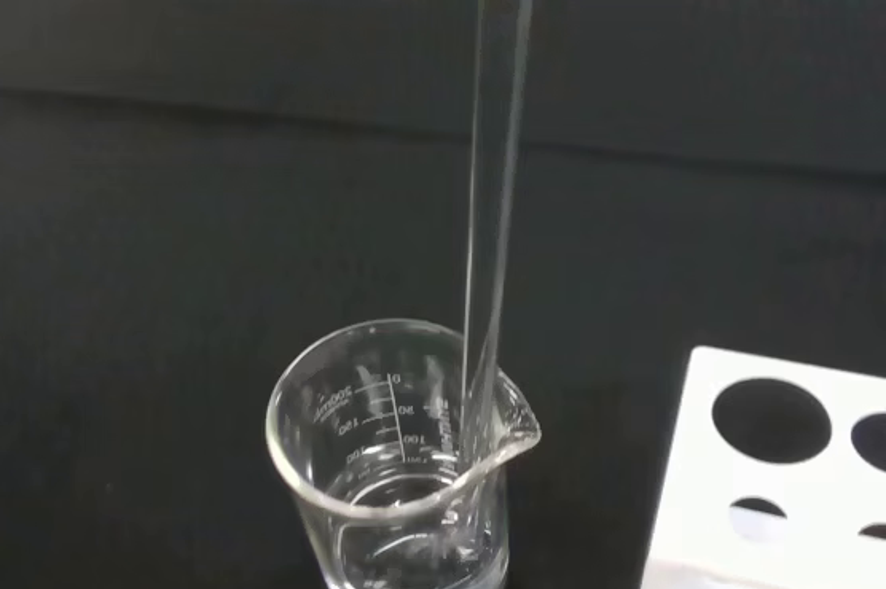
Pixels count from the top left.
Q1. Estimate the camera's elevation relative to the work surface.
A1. It's 309 mm up.

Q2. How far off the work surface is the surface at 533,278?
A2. Its height is 0 mm.

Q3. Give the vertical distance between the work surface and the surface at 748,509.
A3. It's 81 mm up.

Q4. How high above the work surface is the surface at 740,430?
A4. Its height is 80 mm.

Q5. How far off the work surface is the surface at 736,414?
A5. Its height is 80 mm.

